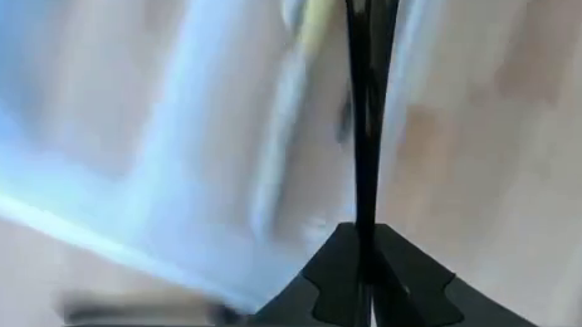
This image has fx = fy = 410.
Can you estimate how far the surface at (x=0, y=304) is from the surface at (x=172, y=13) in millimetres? 226mm.
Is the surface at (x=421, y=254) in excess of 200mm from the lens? No.
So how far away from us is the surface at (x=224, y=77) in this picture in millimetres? 243mm.
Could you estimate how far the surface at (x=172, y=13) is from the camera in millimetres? 255mm.
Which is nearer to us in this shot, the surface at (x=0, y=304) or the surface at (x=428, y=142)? The surface at (x=428, y=142).
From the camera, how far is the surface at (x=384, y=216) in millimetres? 222mm.
